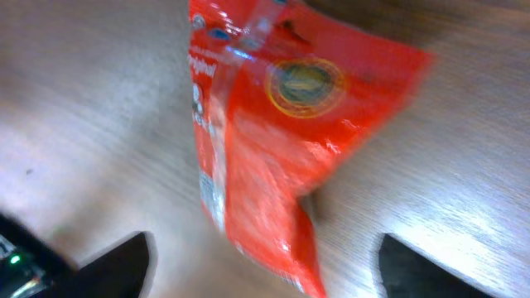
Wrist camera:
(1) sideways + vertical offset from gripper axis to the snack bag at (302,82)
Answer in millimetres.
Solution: 15 mm right / 51 mm up
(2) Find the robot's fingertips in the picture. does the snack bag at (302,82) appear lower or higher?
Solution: higher
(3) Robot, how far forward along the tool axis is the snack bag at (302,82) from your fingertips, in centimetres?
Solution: 3.2 cm
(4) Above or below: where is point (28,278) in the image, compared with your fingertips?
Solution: below
